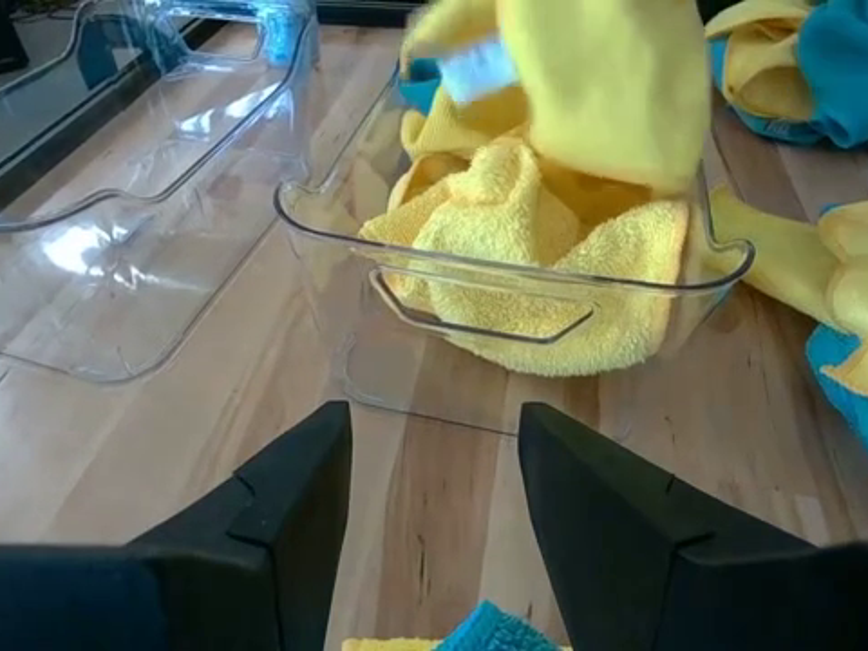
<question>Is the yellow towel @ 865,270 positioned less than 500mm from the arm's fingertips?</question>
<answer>yes</answer>
